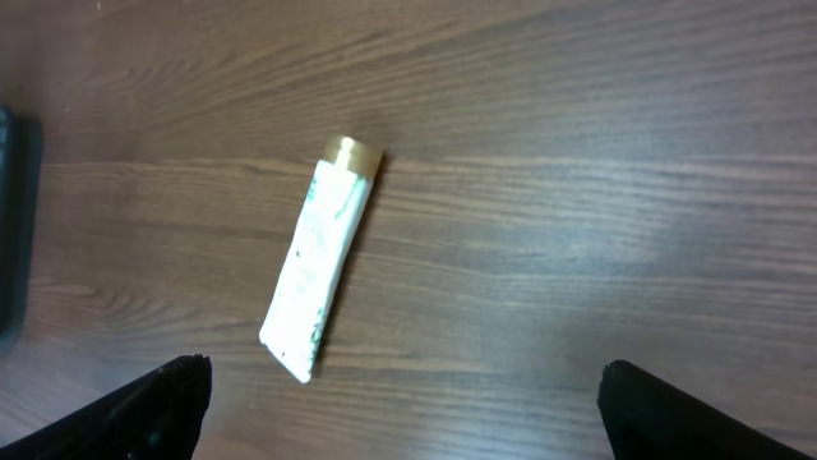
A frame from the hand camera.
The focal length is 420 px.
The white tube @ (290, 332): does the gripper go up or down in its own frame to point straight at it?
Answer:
down
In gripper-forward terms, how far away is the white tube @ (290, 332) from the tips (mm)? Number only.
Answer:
229
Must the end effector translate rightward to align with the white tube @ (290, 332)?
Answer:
no
